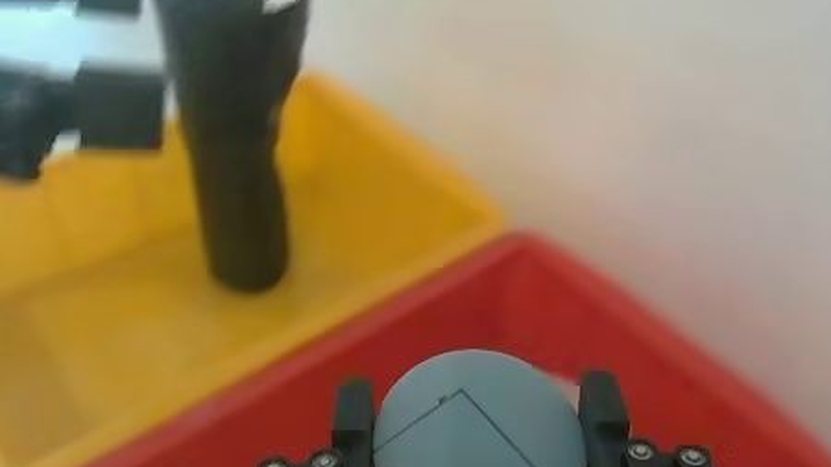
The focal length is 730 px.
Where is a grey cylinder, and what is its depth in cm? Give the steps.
Pixel: (479, 460)
Edge pixels: (374, 458), (584, 443)
Size in pixels = √((584 − 374)² + (458 − 443)²) = 211 px
True size ≈ 4.5 cm
Depth = focal length × true size / size in pixels = 730 × 4.5 / 211 = 15.6 cm
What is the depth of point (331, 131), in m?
0.422
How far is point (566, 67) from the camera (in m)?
0.387
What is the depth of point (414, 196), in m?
0.389
